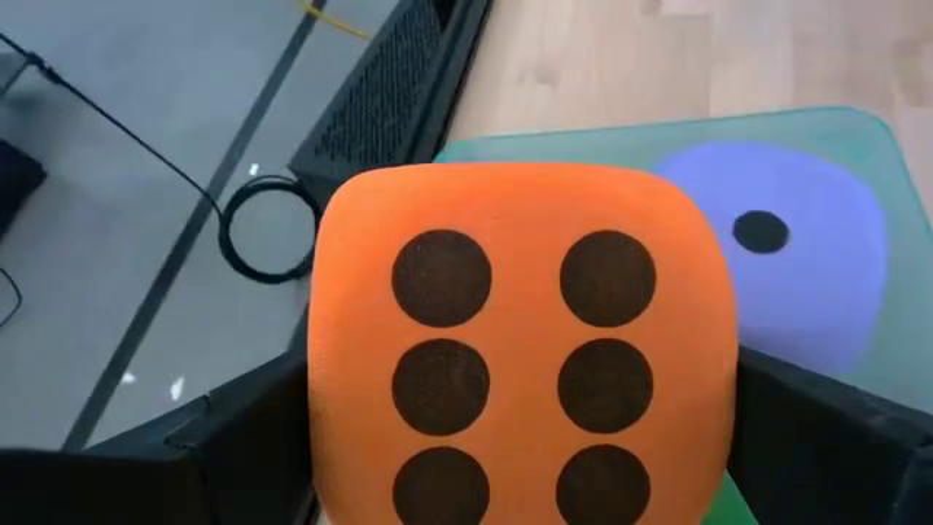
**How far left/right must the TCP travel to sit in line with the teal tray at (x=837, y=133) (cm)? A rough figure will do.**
18 cm right.

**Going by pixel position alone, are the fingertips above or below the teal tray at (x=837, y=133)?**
Below.

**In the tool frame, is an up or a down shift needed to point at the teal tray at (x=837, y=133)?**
Up.

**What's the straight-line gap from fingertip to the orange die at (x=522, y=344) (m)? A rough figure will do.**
~0.03 m.

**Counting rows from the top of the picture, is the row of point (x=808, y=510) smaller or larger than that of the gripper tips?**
Larger.

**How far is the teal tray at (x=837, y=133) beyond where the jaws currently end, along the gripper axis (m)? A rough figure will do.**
~0.16 m.

